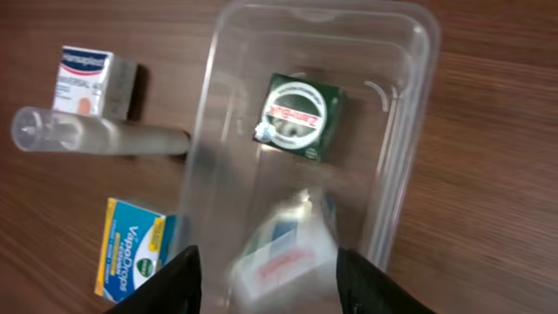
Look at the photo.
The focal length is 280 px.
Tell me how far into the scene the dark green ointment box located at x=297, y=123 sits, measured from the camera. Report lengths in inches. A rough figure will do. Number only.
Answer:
9
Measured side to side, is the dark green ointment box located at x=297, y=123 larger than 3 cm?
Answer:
Yep.
